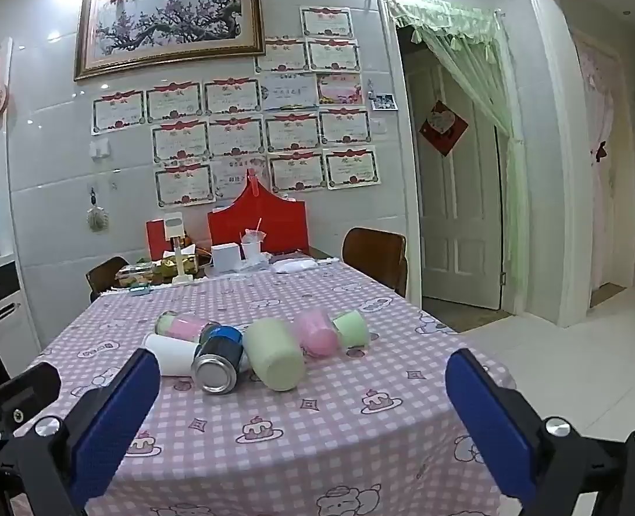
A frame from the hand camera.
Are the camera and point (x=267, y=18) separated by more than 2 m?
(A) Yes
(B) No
(B)
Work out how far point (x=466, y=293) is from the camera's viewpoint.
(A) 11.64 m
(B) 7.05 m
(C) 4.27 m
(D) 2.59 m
(D)
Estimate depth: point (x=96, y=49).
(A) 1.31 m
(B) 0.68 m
(A)
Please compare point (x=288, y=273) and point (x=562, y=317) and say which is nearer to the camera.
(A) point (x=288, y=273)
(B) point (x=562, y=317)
(A)
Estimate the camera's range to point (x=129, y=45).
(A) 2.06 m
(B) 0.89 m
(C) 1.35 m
(C)
